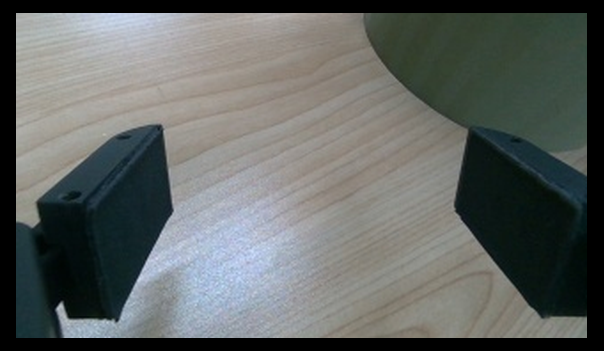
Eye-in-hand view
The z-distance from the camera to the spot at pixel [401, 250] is 5.9 inches.
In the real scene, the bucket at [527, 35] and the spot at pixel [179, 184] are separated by 5.9 inches, point to point.
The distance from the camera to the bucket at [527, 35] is 6.1 inches.
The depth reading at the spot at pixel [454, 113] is 7.8 inches.
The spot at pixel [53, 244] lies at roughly 2.7 inches from the camera.
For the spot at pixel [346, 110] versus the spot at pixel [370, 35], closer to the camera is the spot at pixel [346, 110].
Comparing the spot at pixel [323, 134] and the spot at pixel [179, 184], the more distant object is the spot at pixel [323, 134].
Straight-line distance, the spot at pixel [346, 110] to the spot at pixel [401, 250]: 2.9 inches.
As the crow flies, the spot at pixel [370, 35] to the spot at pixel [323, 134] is 3.4 inches.
